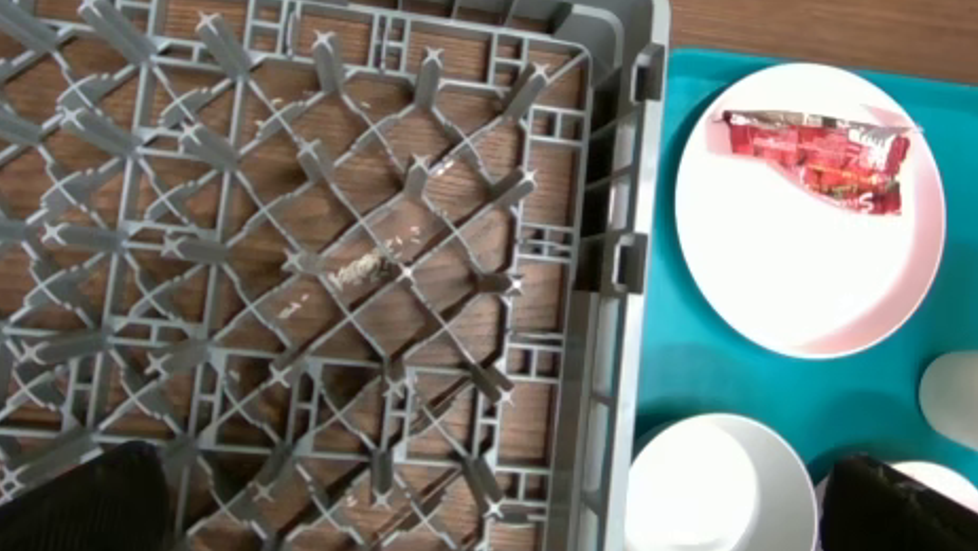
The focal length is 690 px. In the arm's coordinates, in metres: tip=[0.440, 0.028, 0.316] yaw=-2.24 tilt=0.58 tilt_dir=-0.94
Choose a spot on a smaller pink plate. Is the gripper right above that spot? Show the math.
Smaller pink plate: at (813, 270)
Spot straight below the gripper: (402, 346)
Gap right in the picture ≈ 0.264 m
Gap up in the picture ≈ 0.050 m
Picture right, in the arm's axes = (cos(yaw), sin(yaw)) = (cos(-2.24), sin(-2.24)) = (-0.620, -0.784)
Picture up, in the arm's axes = (-sin(yaw), cos(yaw)) = (0.784, -0.620)
Move = gap right × picture right + gap up × picture up = 0.264 × (-0.620, -0.784) + 0.050 × (0.784, -0.620) = (-0.124, -0.238) m
Goal = tip + move = (0.440, 0.028) + (-0.124, -0.238) = (0.316, -0.210) m
Distance to move = √((-0.124)² + (-0.238)²) = 0.268 m
Lined up (within 0.02 m)? 0.268 ≥ 0.02, so no
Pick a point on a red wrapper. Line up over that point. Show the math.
Red wrapper: at (837, 153)
Spot straight below the gripper: (402, 346)
Gap right in the picture ≈ 0.269 m
Gap up in the picture ≈ 0.123 m
Picture right, in the arm's axes = (cos(yaw), sin(yaw)) = (cos(-2.24), sin(-2.24)) = (-0.620, -0.784)
Picture up, in the arm's axes = (-sin(yaw), cos(yaw)) = (0.784, -0.620)
Move = gap right × picture right + gap up × picture up = 0.269 × (-0.620, -0.784) + 0.123 × (0.784, -0.620) = (-0.070, -0.287) m
Goal = tip + move = (0.440, 0.028) + (-0.070, -0.287) = (0.370, -0.259) m
Distance to move = √((-0.070)² + (-0.287)²) = 0.295 m
Already lined up (within 0.02 m)? 0.295 ≥ 0.02, so no
